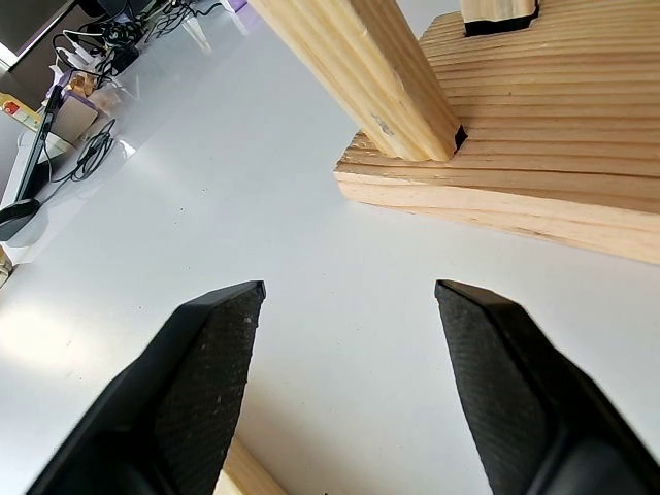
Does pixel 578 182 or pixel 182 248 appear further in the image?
pixel 182 248

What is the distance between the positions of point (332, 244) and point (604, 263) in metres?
0.127

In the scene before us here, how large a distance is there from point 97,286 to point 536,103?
0.387 meters

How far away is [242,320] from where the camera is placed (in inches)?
3.33

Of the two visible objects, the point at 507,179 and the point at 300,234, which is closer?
the point at 507,179

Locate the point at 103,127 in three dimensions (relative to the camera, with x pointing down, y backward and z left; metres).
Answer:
(-0.310, -0.690, 0.522)

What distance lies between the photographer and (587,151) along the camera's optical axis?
118 millimetres

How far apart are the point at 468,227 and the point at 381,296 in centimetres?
5.4

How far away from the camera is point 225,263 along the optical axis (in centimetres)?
23.2

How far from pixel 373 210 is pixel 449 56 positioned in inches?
4.02

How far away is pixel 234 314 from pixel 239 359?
13 mm

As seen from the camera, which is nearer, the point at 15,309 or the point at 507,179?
the point at 507,179

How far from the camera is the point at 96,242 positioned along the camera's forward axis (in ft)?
1.238

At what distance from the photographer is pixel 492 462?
66 millimetres

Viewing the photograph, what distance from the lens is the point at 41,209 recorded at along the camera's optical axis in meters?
0.593

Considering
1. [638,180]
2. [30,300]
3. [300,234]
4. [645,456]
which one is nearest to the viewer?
[645,456]

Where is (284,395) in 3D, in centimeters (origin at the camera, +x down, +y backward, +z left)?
(6.3, -15.3, 2.7)

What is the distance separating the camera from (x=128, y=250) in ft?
1.061

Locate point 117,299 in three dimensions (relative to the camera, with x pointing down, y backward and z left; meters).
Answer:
(0.029, -0.283, 0.201)

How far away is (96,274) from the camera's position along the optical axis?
332 millimetres

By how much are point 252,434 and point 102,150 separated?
666mm

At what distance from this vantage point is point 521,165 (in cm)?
12.8

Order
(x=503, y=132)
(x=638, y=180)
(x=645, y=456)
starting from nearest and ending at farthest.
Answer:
(x=645, y=456)
(x=638, y=180)
(x=503, y=132)
